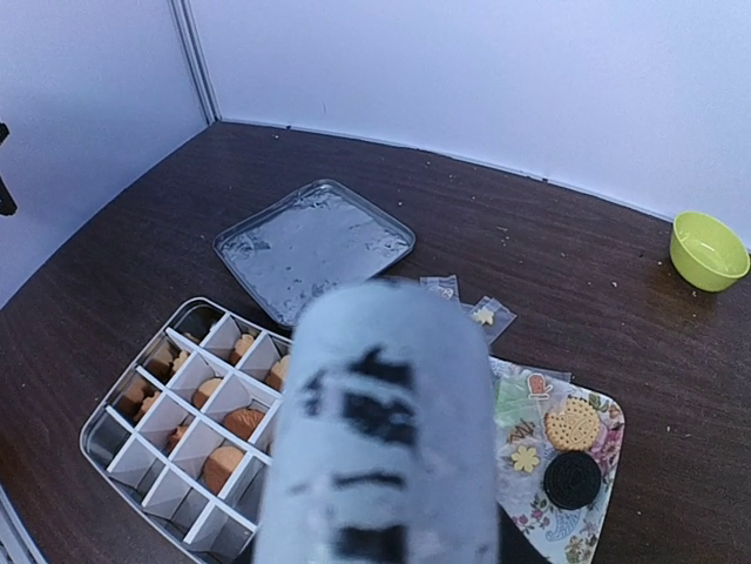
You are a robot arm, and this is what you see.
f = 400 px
The end effector points straight at the floral tray located at [565, 535] after shifting 13 centimetres right and 18 centimetres down.
The golden cookie located at [572, 429] is located 25 centimetres from the end effector's fingertips.
Counting only the direction the gripper points, the floral tray located at [565, 535] is ahead of the jaw tips by 7 centimetres.
